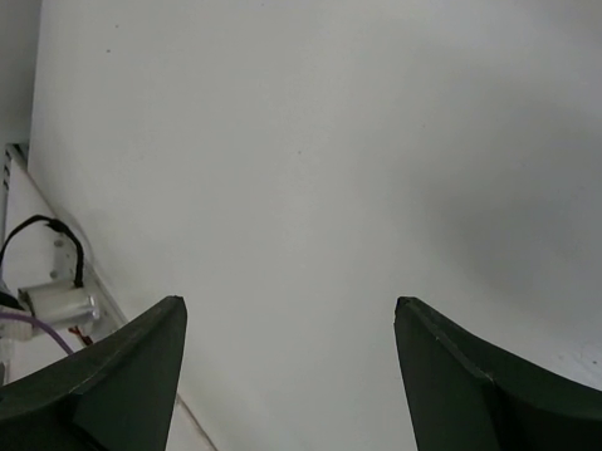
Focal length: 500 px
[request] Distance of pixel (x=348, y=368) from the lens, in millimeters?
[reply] 368 millimeters
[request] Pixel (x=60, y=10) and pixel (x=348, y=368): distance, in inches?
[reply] 22.4 inches
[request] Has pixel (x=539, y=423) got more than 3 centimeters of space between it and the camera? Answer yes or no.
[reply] yes
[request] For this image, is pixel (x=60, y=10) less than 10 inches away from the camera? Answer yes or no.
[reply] no
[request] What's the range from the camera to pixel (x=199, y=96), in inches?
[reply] 17.7 inches
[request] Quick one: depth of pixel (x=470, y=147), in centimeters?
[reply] 28.3 centimeters
